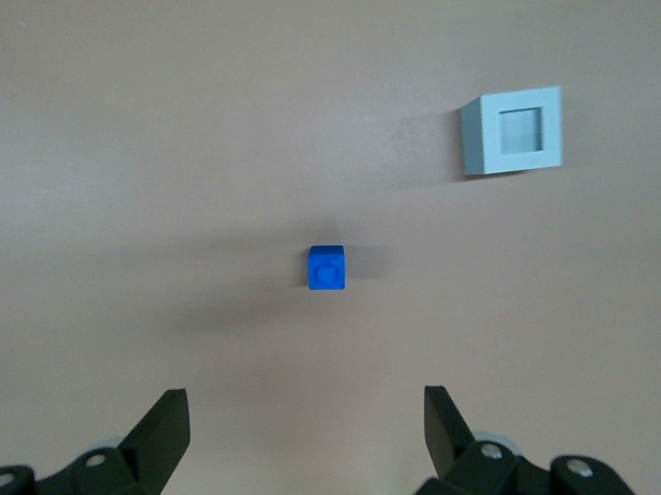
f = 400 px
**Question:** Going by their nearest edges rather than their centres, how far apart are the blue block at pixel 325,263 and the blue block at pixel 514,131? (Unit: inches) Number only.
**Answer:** 7

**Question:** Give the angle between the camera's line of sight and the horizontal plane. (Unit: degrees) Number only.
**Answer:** 81

